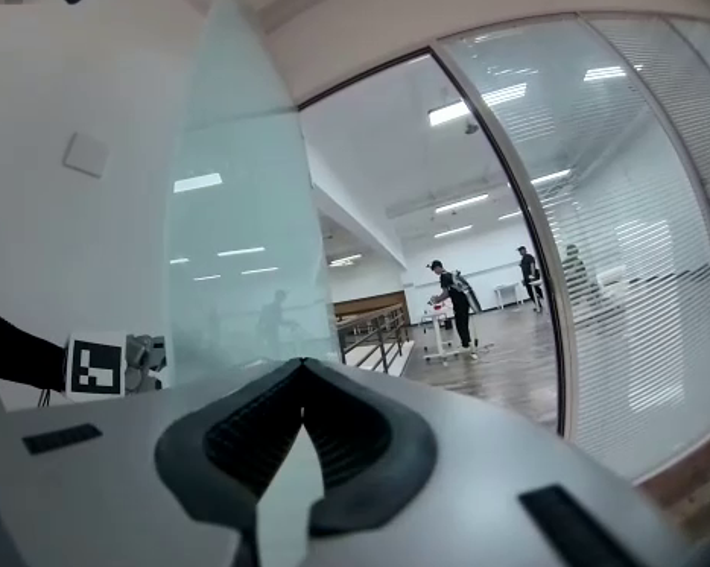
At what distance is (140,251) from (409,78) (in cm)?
283.3

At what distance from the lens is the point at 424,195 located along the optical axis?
4.221 metres

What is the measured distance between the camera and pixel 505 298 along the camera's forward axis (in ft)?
16.153

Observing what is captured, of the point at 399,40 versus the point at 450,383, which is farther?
the point at 450,383

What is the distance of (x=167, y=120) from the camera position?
406 millimetres

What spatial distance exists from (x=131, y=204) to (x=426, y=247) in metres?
5.029

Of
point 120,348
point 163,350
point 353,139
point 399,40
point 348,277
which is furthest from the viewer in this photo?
point 348,277

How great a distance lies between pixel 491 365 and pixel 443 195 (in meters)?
3.058

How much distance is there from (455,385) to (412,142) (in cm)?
320.5

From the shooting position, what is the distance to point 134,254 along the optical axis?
33.7cm

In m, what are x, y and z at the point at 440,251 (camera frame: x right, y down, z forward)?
(1.858, -0.651, 4.949)

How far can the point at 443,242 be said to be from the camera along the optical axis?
4927 mm

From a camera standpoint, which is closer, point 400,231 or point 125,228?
point 125,228

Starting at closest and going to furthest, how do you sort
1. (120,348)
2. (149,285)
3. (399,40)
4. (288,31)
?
(120,348), (149,285), (399,40), (288,31)

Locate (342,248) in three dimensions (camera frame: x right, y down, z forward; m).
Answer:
(-0.197, -0.585, 3.848)

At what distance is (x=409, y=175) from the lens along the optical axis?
11.891 ft

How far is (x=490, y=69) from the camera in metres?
0.750

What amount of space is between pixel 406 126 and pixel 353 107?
81.5 cm

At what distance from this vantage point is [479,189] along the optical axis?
4.144 meters

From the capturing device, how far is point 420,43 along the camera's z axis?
2.704 feet

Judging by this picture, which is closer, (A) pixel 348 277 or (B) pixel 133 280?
(B) pixel 133 280

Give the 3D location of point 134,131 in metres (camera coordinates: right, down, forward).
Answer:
(-0.525, -0.357, 0.315)

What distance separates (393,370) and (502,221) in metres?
3.930
